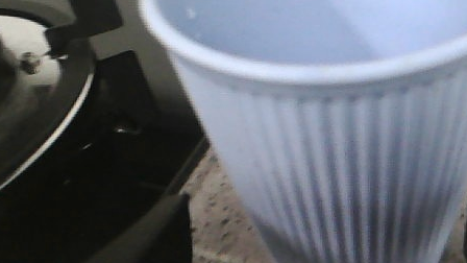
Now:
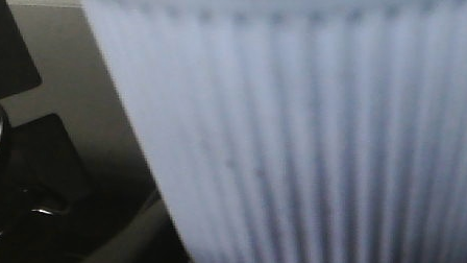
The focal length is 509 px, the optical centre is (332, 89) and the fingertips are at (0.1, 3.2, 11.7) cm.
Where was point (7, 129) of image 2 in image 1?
[96, 67]
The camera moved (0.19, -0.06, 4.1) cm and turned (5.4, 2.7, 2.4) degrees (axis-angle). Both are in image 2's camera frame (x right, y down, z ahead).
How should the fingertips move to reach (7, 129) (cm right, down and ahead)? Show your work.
In image 1: (96, 67)
Lens distortion: small
Without the rotation = (96, 67) rotated by (-5.4, -2.7, -2.4) degrees = (66, 126)
Shift in x = 66 - 7 = 59 px
Pixels from centre = 66 - 332 = -266 px
Depth = (focal length · move right - pixels from centre · move ahead) / shift = (509 · 0.19 - (-266) · 4.1) / 59 = (96.71 - (-1090.6)) / 59 = 1187.31 / 59 = 20.1 cm
Right of the camera ≈ -12.6 cm
Down from the camera ≈ 1.6 cm
From the fingertips = (right, down, depth) - fingertips = (-12.6, 1.6, 20.1) - (0.1, 3.2, 11.7) = (-12.7, -1.6, 8.4) cm
If I closed now, would that point be between the fingertips? no
